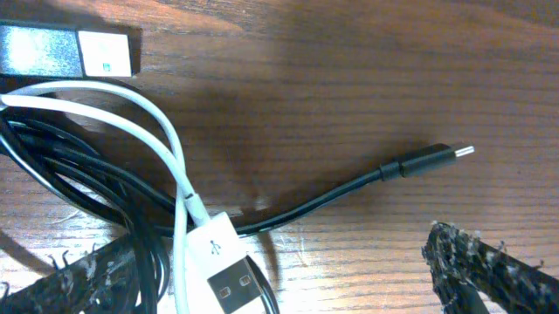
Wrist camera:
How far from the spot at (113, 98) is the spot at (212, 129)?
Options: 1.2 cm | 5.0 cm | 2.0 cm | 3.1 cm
3.1 cm
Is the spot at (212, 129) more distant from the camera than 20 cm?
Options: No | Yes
No
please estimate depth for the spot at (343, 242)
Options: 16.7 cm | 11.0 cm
11.0 cm
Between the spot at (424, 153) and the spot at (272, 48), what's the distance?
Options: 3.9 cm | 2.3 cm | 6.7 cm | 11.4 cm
6.7 cm
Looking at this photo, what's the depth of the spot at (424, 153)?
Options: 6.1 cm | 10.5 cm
10.5 cm
